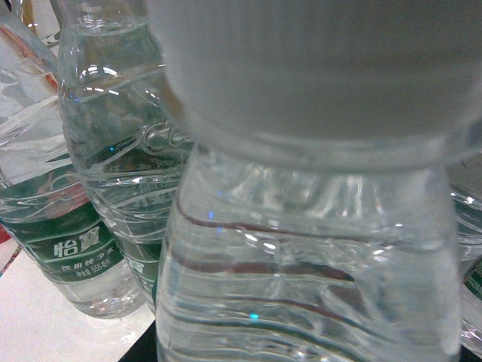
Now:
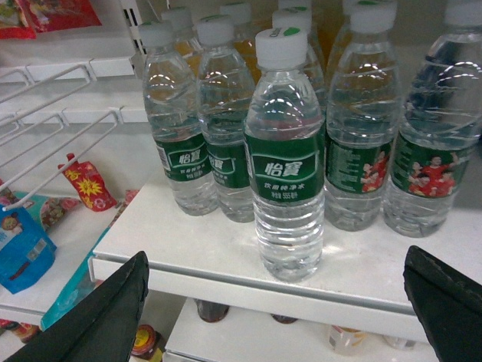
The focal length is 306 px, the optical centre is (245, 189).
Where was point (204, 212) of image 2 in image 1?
[124, 313]
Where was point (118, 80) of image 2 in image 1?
out of view
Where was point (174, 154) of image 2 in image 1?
[40, 243]
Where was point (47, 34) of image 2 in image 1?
out of view
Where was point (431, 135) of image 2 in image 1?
out of view
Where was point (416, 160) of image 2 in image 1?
out of view
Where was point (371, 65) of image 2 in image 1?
out of view
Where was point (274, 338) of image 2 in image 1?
out of view
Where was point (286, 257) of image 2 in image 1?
out of view
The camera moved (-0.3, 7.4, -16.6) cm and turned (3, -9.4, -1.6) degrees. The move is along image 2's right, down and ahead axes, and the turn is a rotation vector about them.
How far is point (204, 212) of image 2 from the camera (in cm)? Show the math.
Same point in image 1: (124, 313)
Lens distortion: small
With the camera's turn undone = (124, 313) rotated by (-3, 9.4, 1.6) degrees = (174, 323)
Parallax in y = 323 − 212 = 111 px
Pixels from centre = 323 − 189 = 134 px
Depth = (focal length × move down − pixels from centre × move ahead) ÷ parallax = (306 × 7.4 − 134 × (-16.6)) ÷ 111 = (2264.4 − (-2224.4)) ÷ 111 = 4488.8 ÷ 111 = 40.4 cm
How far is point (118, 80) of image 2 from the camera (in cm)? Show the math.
Same point in image 1: out of view, so can't triangulate
Depth by eye ≈ 60.6 cm
